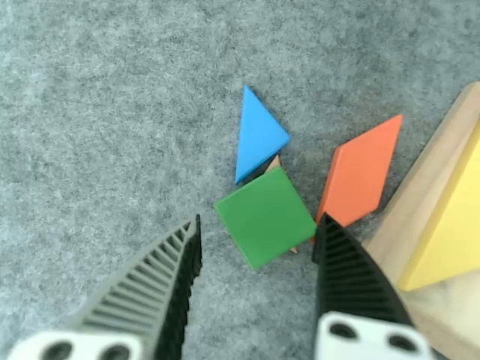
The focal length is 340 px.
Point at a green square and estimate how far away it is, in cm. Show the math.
Pixel: (267, 219)
Opposite edges: (232, 238), (299, 198)
Apparent size = sqrt((299 - 232)^2 + (238 - 198)^2) = 78 px
Physical size ≈ 3.2 cm
Distance from the camera = focal length * physical size / apparent size = 340 * 3.2 / 78 = 13.9 cm
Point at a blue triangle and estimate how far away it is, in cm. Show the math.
Pixel: (262, 135)
Opposite edges: (240, 134), (289, 139)
Apparent size = sqrt((289 - 240)^2 + (139 - 134)^2) = 49 px
Physical size ≈ 2.1 cm
Distance from the camera = focal length * physical size / apparent size = 340 * 2.1 / 49 = 14.6 cm
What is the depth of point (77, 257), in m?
0.151
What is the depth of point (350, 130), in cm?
15.7
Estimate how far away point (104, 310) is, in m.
0.085
